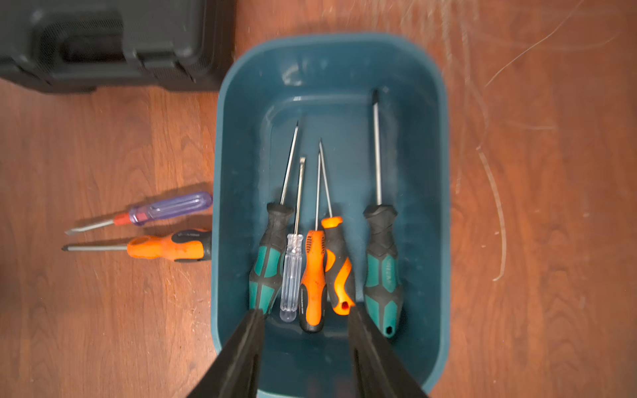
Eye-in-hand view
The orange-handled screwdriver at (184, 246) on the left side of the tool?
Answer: yes
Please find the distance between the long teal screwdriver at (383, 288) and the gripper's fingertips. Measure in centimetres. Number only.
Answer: 10.9
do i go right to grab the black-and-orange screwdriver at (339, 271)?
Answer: yes
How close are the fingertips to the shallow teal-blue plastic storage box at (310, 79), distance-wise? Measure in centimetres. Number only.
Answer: 18.4
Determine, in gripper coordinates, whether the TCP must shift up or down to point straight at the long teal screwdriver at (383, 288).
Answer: down
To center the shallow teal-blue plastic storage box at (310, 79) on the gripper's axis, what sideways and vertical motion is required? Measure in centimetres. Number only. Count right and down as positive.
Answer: [-0.2, -8.6]
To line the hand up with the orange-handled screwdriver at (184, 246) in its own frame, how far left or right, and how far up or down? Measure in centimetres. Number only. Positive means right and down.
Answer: [-11.9, 4.4]
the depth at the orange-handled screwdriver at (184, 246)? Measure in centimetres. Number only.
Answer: 20.8
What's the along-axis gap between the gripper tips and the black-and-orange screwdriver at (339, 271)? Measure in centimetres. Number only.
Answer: 8.5
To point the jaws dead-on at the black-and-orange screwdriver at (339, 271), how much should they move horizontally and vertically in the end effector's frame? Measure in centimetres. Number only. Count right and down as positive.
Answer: [2.4, 5.4]
